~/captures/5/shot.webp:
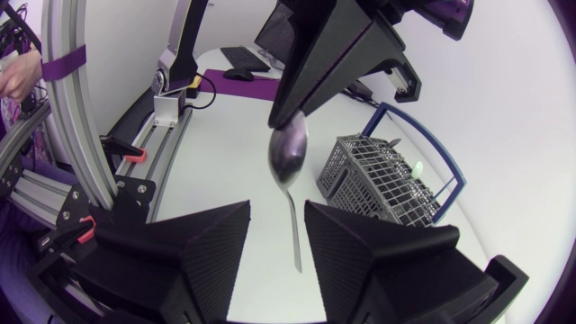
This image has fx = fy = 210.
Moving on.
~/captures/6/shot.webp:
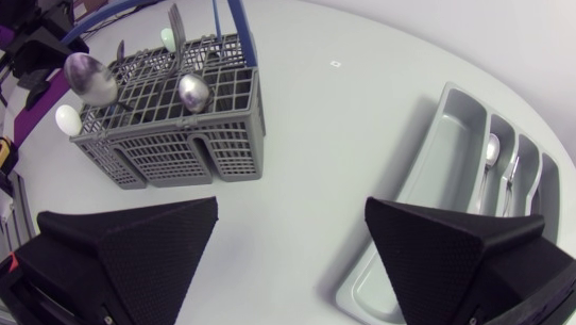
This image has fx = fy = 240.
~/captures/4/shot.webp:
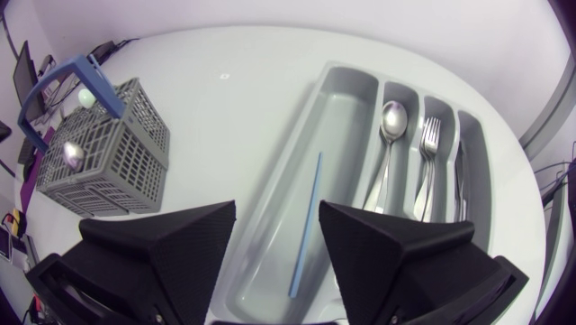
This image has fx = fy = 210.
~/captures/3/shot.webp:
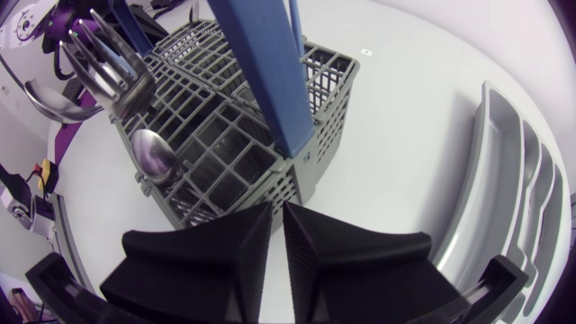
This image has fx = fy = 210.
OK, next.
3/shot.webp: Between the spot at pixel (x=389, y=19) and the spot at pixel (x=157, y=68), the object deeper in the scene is the spot at pixel (x=389, y=19).
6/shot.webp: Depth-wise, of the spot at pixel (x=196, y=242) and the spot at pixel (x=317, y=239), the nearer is the spot at pixel (x=196, y=242).
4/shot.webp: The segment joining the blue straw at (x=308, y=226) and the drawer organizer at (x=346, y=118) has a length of 17.0 centimeters.
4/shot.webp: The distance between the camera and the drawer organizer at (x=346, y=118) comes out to 29.4 centimeters.
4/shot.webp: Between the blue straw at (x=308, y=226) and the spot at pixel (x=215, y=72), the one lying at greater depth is the spot at pixel (x=215, y=72).
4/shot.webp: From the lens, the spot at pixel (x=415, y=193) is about 19.7 centimeters away.
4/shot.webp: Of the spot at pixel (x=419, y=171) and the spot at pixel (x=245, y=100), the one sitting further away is the spot at pixel (x=245, y=100).
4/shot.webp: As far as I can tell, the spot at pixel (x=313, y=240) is 20.4 centimeters from the camera.
